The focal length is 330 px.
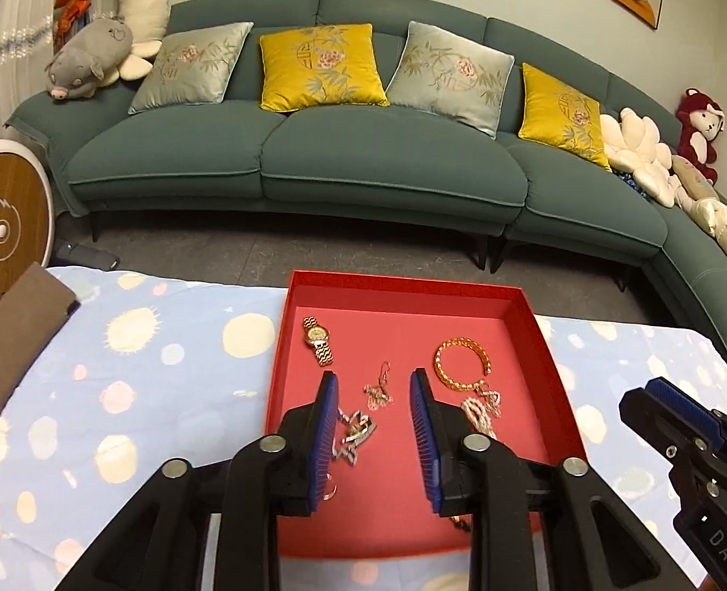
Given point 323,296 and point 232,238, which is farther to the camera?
point 232,238

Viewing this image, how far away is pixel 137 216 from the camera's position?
3.535 feet

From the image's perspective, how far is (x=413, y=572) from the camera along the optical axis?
170 mm

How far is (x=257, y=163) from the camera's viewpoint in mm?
740

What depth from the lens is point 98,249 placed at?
0.929 metres

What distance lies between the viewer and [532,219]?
82.7cm

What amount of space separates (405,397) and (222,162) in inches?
28.68

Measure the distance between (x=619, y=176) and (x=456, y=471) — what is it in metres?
1.445

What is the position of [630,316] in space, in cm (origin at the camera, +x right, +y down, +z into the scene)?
(107.0, 8.2, 99.8)

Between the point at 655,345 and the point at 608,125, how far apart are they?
1.230m

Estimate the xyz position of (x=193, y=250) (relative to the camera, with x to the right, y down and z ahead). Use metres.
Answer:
(-0.557, -0.147, 0.973)

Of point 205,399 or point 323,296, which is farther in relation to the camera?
point 323,296

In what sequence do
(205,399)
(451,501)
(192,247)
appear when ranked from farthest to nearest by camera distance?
1. (192,247)
2. (205,399)
3. (451,501)

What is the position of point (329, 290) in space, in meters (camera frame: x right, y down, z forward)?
(-0.033, -0.005, 0.319)

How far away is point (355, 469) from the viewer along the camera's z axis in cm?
22.7

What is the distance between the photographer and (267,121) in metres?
0.818

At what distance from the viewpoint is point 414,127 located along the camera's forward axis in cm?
85.7

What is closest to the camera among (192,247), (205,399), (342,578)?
(342,578)

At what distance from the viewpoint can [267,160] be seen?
2.425ft

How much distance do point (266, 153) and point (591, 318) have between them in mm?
1162

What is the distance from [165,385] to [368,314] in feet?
0.699

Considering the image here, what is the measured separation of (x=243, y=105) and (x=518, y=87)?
1038 millimetres

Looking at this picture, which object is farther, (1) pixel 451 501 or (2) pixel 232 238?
(2) pixel 232 238
